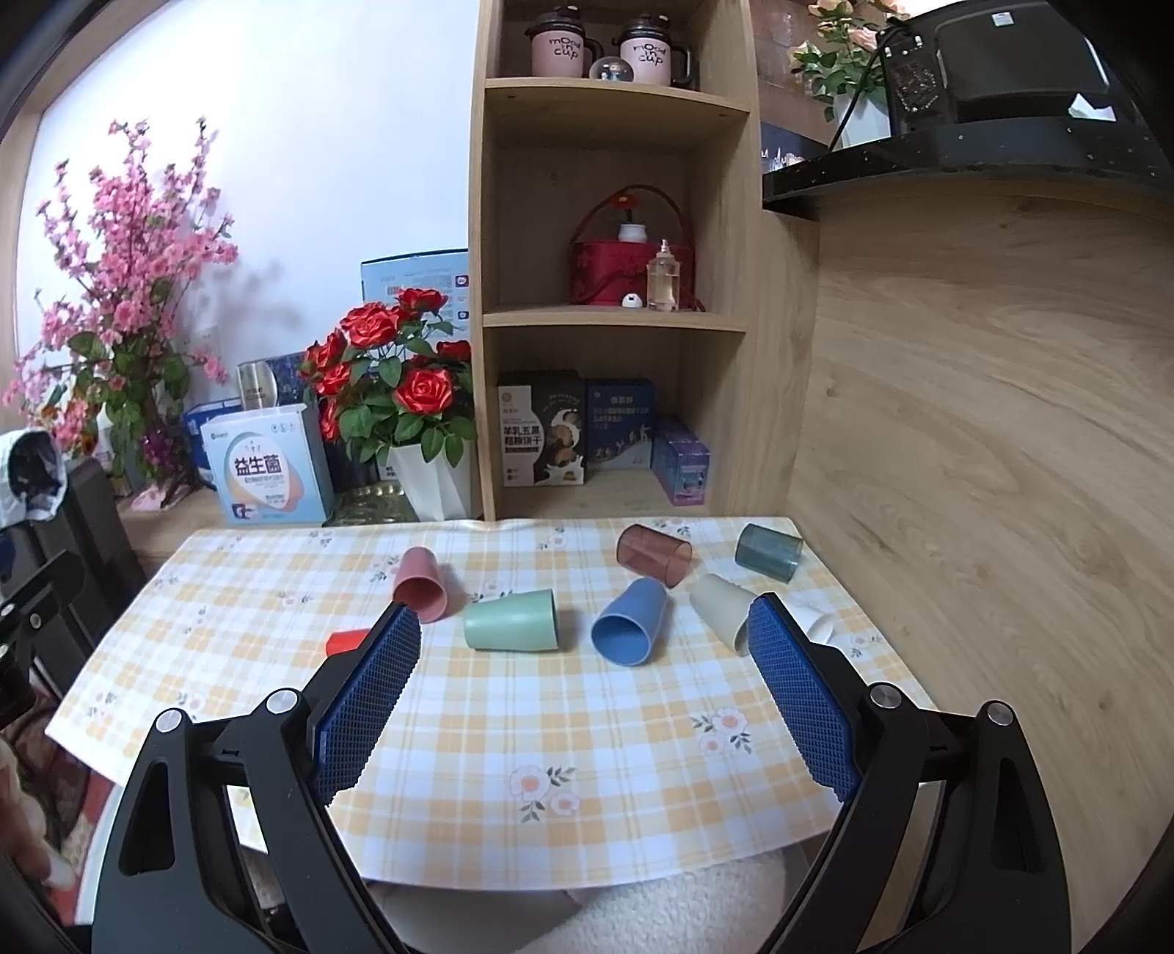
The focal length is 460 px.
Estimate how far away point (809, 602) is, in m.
0.576
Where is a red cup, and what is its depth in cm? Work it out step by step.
Pixel: (654, 555)
Endpoints: (617, 543), (689, 568)
Size in pixels = √((689 − 617)² + (568 − 543)²) = 76 px
Real size ≈ 10.9 cm
Distance from the camera = focal length × real size ÷ size in pixels = 460 × 10.9 ÷ 76 = 66.0 cm
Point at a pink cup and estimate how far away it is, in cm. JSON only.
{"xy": [417, 588], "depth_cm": 57.2}
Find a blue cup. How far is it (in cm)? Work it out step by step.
Pixel: (617, 643)
Endpoints: (605, 609), (659, 630)
Size in pixels = √((659 − 605)² + (630 − 609)²) = 58 px
Real size ≈ 6.4 cm
Distance from the camera = focal length × real size ÷ size in pixels = 460 × 6.4 ÷ 58 = 50.8 cm
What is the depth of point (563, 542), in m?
0.721
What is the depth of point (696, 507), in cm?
88.1
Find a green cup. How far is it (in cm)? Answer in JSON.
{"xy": [519, 621], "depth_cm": 48.1}
